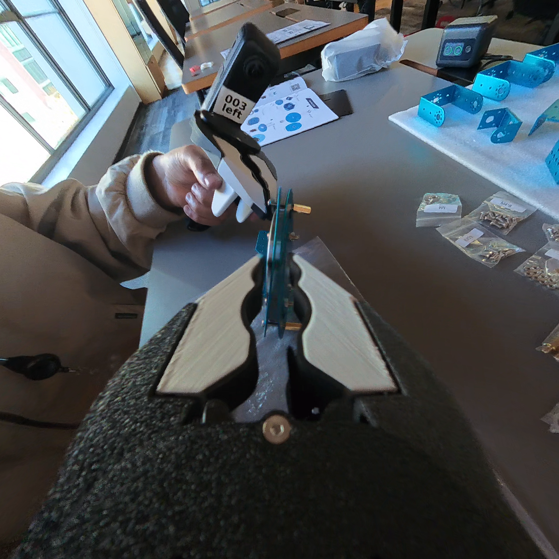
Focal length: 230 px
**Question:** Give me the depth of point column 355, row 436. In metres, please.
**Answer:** About 0.050 metres.

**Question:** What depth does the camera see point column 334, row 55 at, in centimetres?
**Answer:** About 52.7 centimetres.

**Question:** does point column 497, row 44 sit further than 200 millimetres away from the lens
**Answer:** Yes.

